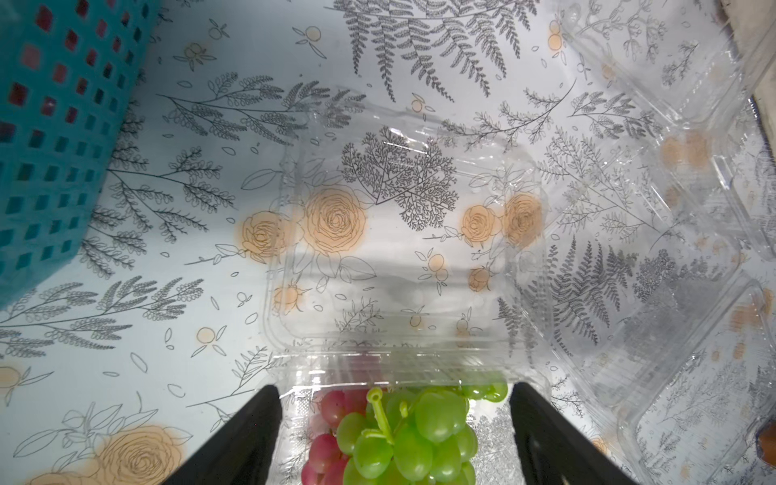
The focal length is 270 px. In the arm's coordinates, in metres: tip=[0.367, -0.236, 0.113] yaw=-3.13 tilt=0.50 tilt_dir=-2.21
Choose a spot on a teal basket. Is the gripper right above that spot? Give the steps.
Teal basket: at (74, 44)
Going straight down, the gripper lands at: (348, 309)
Offset right in the picture ≈ -0.107 m
Offset up in the picture ≈ 0.118 m
Picture right, in the arm's axes = (cos(yaw), sin(yaw)) = (cos(-3.13), sin(-3.13)) = (-1.000, -0.012)
Picture up, in the arm's axes = (-sin(yaw), cos(yaw)) = (0.012, -1.000)
Move = offset right * picture right + offset up * picture up = -0.107 * (-1.000, -0.012) + 0.118 * (0.012, -1.000) = (0.108, -0.117) m
Target = tip + move = (0.367, -0.236) + (0.108, -0.117) = (0.475, -0.353) m
Distance to move = sqrt(0.108^2 + (-0.117)^2) = 0.159 m
Lined up (within 0.02 m)? 0.159 >= 0.02, so no
